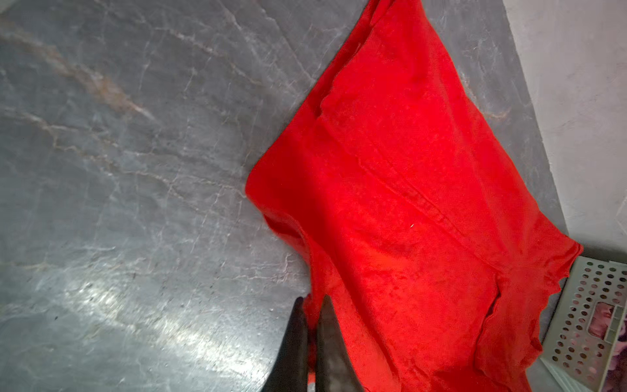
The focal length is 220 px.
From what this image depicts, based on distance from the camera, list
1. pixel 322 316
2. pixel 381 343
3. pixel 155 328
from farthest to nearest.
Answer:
pixel 381 343 > pixel 155 328 > pixel 322 316

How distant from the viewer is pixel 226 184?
15.3cm

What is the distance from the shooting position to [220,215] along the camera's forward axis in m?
0.153

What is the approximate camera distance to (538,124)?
35.2 centimetres

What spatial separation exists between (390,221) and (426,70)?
139 millimetres

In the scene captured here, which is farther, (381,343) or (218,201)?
(381,343)

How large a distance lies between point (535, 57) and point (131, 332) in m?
0.538

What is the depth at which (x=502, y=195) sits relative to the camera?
304 mm

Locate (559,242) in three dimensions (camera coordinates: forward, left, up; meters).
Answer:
(0.382, -0.427, -0.092)

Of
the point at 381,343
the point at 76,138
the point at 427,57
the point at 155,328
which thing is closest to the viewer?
the point at 76,138

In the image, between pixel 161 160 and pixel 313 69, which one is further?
pixel 313 69

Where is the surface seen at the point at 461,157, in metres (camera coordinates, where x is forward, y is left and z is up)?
(0.251, -0.169, 0.031)

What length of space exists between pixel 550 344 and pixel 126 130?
29.61 inches

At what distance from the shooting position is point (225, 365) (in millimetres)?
164

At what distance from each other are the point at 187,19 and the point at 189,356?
0.207 metres

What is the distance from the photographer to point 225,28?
0.144 m

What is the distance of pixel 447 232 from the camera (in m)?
0.258

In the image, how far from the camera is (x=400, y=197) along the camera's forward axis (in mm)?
221

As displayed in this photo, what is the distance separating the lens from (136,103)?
12.7 centimetres

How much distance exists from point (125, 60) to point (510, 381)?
2.040 feet

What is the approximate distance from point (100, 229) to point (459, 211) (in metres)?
0.328

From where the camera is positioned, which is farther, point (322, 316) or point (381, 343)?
point (381, 343)

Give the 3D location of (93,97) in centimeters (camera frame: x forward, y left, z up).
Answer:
(11.9, 11.9, 4.5)
